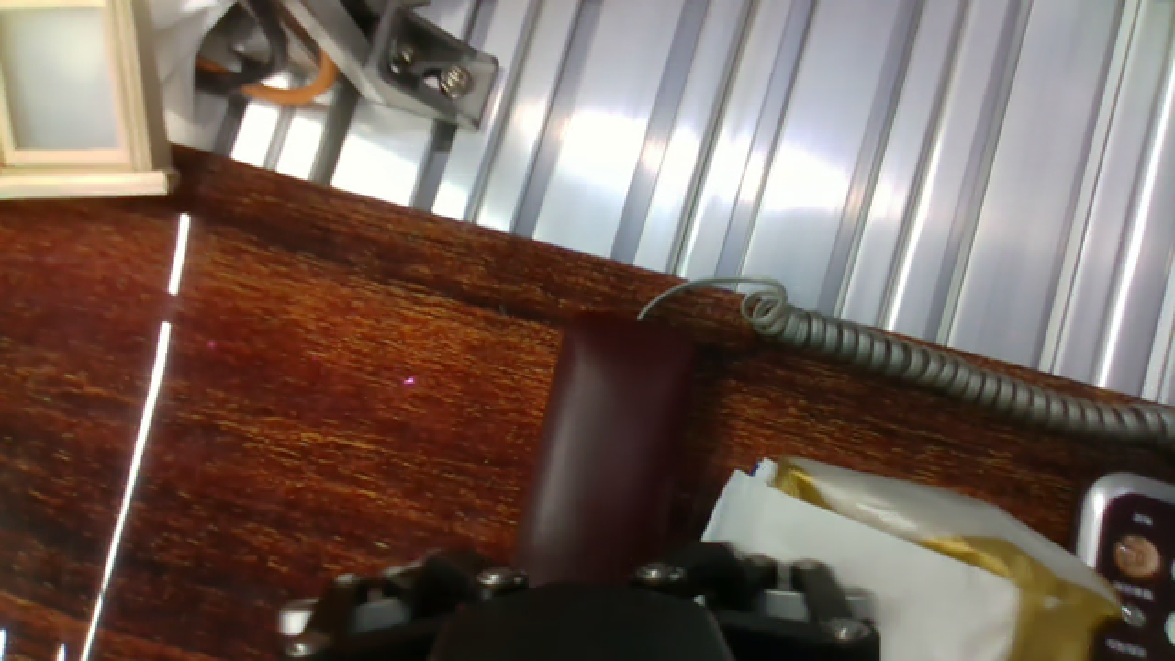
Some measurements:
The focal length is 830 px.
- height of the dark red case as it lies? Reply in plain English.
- I'd say 1.1 in.
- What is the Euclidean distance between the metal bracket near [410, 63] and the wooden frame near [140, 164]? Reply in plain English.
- 3.9 in or so.
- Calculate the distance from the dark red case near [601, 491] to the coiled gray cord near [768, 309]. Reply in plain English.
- I'd say 3.5 in.
